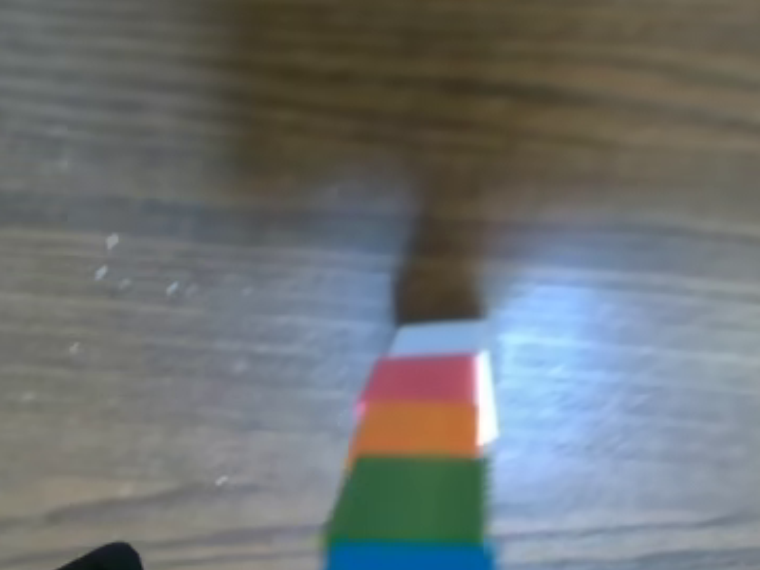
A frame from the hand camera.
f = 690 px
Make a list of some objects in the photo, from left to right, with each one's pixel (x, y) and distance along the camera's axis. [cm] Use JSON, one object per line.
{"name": "green block", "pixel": [383, 499], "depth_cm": 12.6}
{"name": "orange block", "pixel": [385, 427], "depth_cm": 14.5}
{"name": "white block", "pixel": [446, 336], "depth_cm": 19.3}
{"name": "pink block", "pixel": [450, 378], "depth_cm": 16.4}

